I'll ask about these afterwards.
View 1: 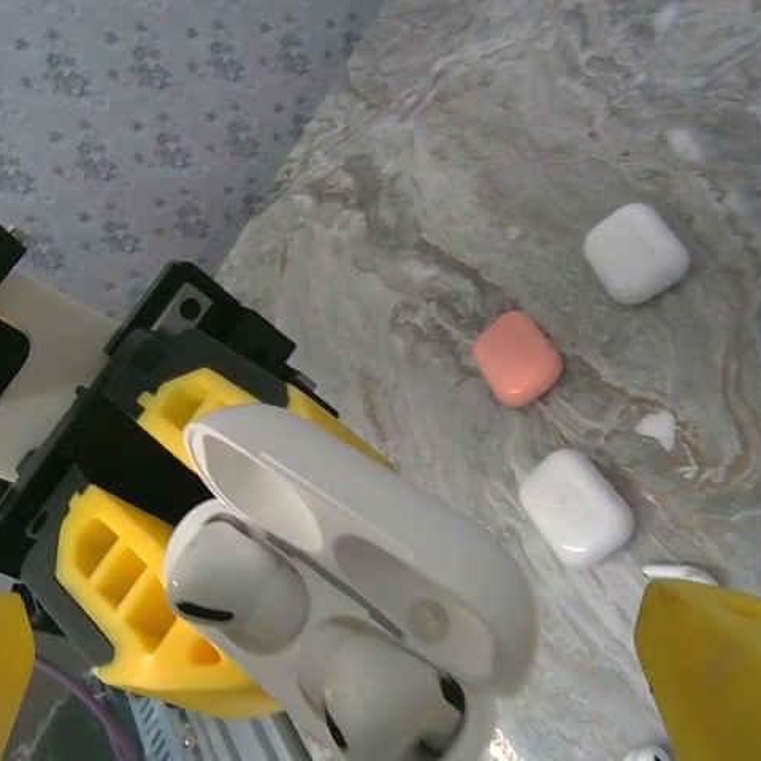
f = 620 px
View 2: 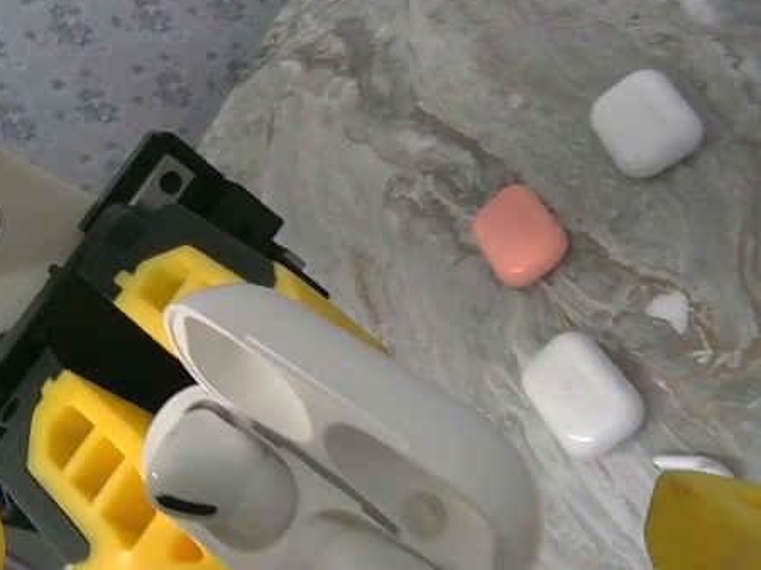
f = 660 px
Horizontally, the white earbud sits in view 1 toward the left.
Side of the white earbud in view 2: left.
